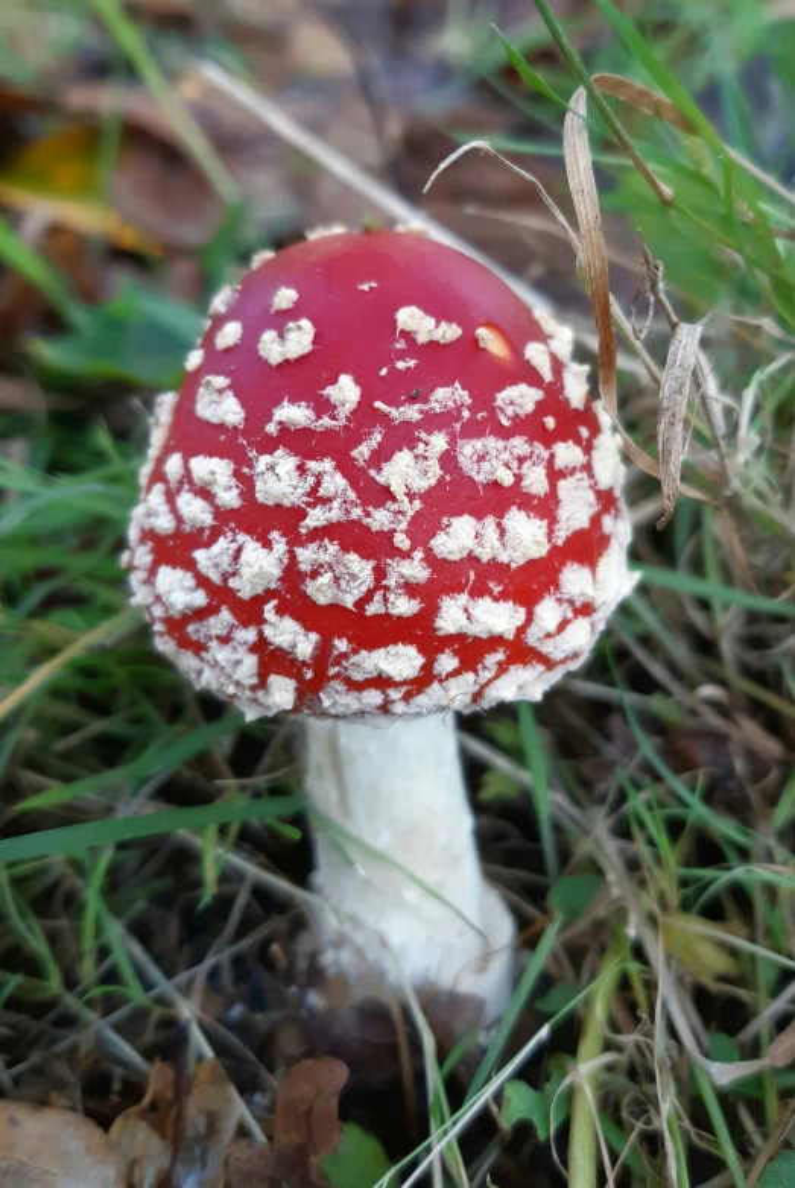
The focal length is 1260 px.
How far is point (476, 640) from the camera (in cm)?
16.4
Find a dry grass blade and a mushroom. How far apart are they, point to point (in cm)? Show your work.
Dry grass blade: at (599, 269), depth ≈ 16.7 cm
Mushroom: at (383, 562), depth ≈ 16.2 cm
Offset across the image ≈ 4.8 cm
Depth offset = 16.7 − 16.2 = 0.5 cm
Straight-line distance = √(offset across the image² + depth offset²) = √(4.8² + 0.5²) = 4.8 cm
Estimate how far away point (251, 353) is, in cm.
17.0
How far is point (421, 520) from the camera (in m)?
0.162
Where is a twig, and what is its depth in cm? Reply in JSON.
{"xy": [354, 175], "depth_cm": 26.1}
